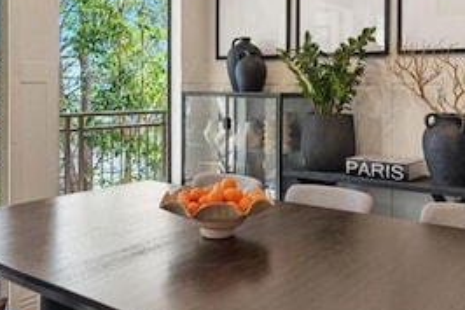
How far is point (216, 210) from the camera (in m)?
1.731
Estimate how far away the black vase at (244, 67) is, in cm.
363.0
